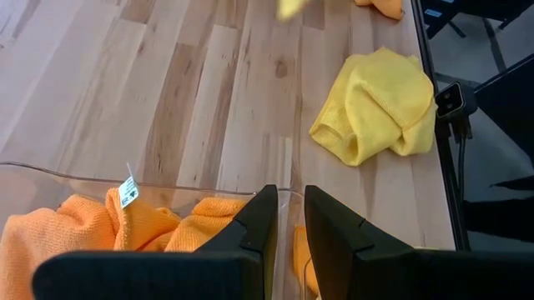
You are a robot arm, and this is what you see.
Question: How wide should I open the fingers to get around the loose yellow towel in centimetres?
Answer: About 15.5 cm

